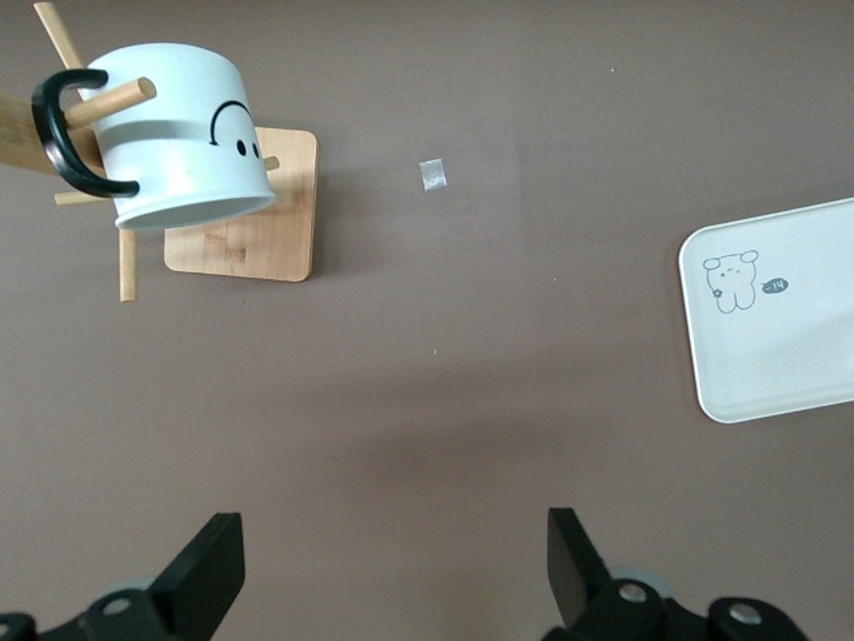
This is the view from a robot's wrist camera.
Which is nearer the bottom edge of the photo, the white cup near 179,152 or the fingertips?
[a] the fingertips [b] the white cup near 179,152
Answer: [a] the fingertips
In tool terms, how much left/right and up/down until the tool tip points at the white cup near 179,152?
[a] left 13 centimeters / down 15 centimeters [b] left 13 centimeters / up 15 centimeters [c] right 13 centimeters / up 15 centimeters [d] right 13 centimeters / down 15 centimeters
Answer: [b] left 13 centimeters / up 15 centimeters
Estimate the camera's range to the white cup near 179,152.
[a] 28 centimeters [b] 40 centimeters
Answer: [a] 28 centimeters
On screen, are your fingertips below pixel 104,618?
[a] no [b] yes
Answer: [a] no
